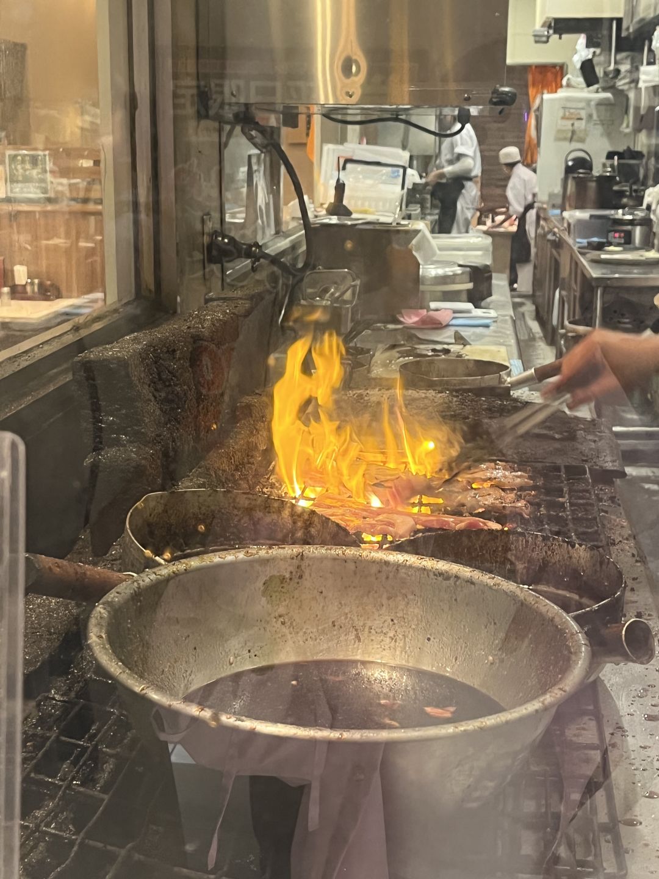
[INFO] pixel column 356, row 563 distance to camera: 2.54 meters
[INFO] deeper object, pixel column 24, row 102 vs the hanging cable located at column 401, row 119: the hanging cable located at column 401, row 119
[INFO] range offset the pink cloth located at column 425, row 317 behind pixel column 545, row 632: 1.13 meters
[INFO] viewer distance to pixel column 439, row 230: 3.39 meters
